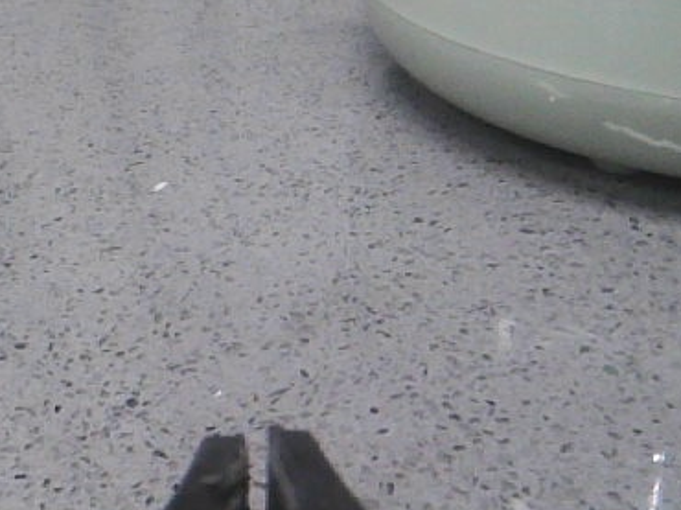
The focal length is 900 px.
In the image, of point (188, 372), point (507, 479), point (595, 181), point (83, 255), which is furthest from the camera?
point (595, 181)

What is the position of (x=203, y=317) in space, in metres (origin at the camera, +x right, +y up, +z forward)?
(-0.033, -0.015, 0.218)

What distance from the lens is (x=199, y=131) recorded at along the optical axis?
307 millimetres

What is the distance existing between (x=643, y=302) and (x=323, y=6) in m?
0.24

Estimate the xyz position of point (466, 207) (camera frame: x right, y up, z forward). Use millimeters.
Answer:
(36, 14, 268)

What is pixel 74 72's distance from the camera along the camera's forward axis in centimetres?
34.7

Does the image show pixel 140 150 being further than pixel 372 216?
Yes

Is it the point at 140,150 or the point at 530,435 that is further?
the point at 140,150

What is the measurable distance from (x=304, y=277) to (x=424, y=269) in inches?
1.24

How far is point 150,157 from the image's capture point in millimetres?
288

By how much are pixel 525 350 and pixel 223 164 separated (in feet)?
0.39

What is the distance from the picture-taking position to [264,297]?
22.7 cm

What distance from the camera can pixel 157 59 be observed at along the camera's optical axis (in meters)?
0.36

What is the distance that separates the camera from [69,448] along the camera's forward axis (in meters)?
0.18

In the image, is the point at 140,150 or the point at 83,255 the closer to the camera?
the point at 83,255

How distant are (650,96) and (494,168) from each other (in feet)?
0.20

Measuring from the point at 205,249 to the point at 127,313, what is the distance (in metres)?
0.03

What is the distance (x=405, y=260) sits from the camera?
244 millimetres

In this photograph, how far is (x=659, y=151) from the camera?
251 mm

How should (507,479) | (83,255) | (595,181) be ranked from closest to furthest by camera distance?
(507,479)
(83,255)
(595,181)

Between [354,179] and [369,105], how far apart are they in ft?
0.18

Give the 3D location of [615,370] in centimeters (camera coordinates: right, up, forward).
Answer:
(6.1, -2.6, 21.0)

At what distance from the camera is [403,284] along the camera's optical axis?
234mm
